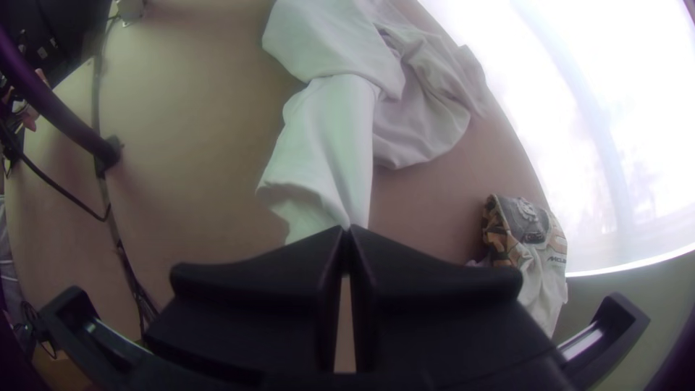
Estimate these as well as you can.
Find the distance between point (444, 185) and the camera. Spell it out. Thirty-eight centimetres
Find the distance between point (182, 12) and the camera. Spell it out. Thirty-four centimetres
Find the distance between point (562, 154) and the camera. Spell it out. Fifty-five centimetres
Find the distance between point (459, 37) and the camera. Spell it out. Seventy centimetres
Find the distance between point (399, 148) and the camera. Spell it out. Thirty-five centimetres
